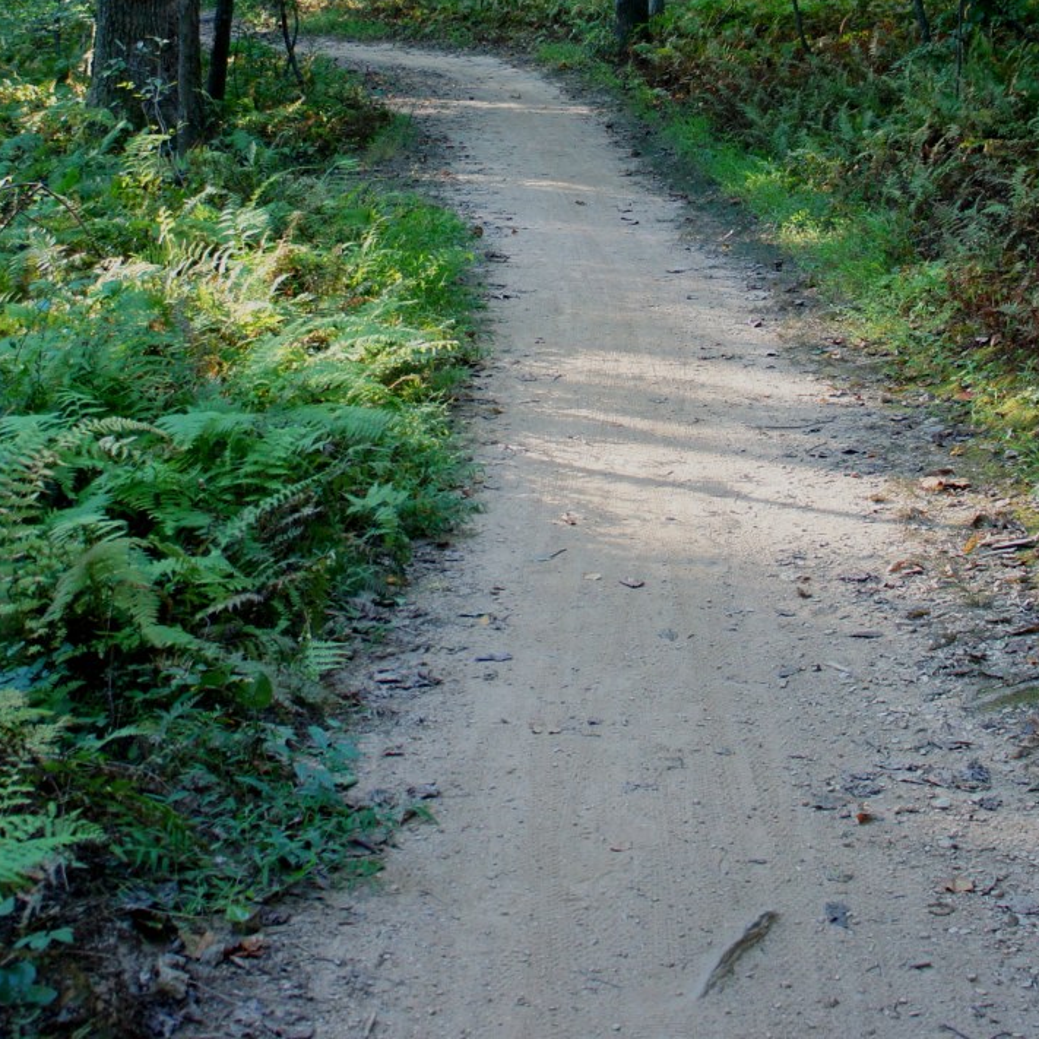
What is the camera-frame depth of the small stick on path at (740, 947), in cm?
468.4
